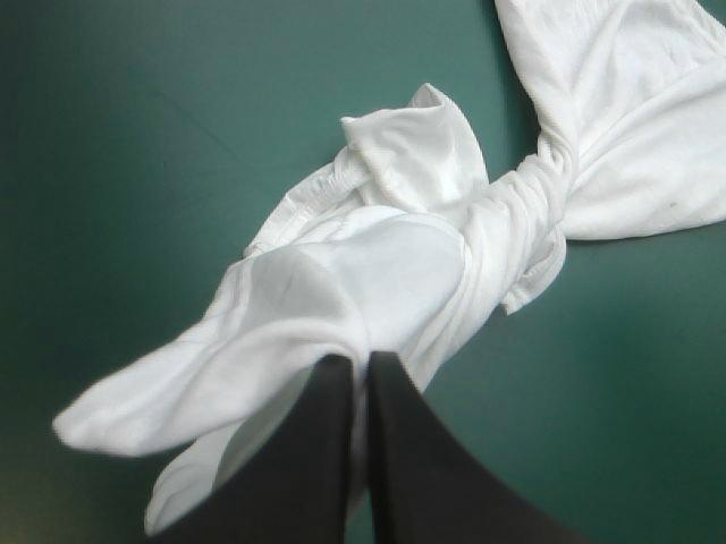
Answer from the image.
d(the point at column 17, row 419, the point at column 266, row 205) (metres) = 0.180
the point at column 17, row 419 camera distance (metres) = 0.304
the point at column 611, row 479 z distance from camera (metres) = 0.359
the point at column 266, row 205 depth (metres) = 0.358
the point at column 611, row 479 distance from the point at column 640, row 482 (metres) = 0.020
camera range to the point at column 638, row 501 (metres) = 0.359
